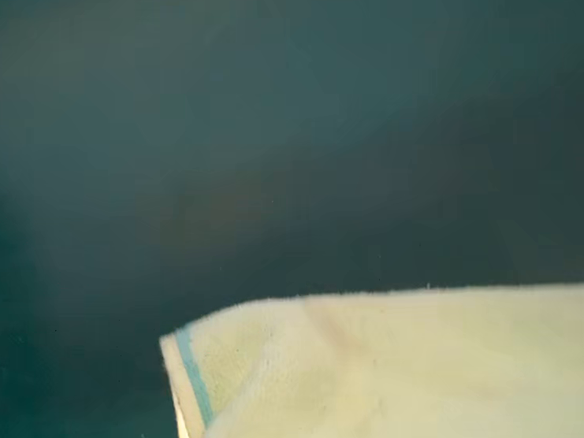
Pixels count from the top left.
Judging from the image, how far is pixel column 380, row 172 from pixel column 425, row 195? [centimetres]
2.0
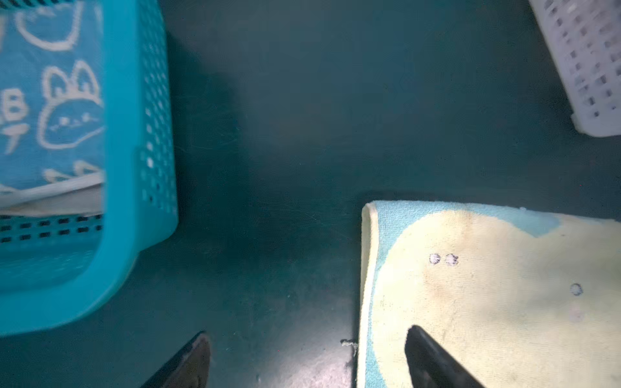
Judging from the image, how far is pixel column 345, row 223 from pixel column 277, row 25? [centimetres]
19.1
